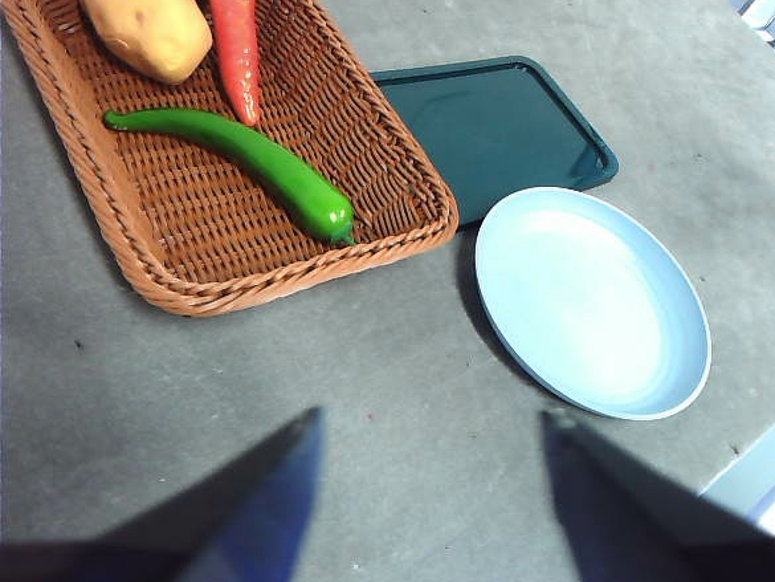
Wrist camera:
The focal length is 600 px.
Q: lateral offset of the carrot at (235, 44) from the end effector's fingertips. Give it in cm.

Left: 13.3 cm

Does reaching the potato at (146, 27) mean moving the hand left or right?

Left

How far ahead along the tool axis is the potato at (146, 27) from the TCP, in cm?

28.5 cm

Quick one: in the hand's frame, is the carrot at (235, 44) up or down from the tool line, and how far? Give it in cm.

Up: 9.2 cm

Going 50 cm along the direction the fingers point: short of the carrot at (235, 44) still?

No

